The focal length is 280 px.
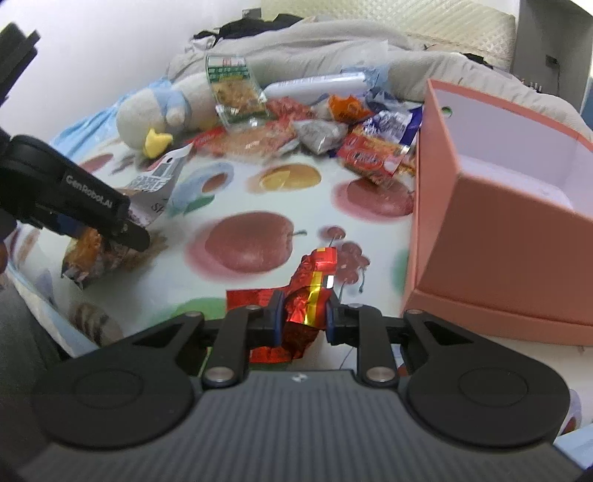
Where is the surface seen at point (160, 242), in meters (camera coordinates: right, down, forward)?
(-0.140, 0.012, 0.249)

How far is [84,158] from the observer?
0.437 metres

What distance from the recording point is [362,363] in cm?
6.2

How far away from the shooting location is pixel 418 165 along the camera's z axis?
304 millimetres

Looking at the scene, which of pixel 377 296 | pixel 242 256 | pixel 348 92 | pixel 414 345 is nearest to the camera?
pixel 414 345

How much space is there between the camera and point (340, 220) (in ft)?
0.912

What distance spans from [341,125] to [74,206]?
1.180 ft

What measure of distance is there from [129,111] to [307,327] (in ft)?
1.383

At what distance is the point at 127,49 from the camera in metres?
1.109

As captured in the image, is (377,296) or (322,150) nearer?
(377,296)

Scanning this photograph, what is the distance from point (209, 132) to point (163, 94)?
0.357 ft

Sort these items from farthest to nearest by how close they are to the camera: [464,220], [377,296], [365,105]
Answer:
1. [365,105]
2. [377,296]
3. [464,220]

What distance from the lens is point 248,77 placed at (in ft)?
1.523

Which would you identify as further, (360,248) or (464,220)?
(360,248)

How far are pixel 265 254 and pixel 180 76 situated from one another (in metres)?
0.880

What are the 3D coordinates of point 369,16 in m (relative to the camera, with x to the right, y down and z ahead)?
(0.456, -1.421, 1.381)

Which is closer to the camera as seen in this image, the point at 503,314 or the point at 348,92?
the point at 503,314

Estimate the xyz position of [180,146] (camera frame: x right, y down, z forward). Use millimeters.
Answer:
(-208, -145, 429)

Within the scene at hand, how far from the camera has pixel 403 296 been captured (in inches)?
8.10

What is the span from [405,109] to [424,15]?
1584mm

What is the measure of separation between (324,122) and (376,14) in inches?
65.22

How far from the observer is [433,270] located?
156mm

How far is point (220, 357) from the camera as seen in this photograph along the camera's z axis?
0.063m
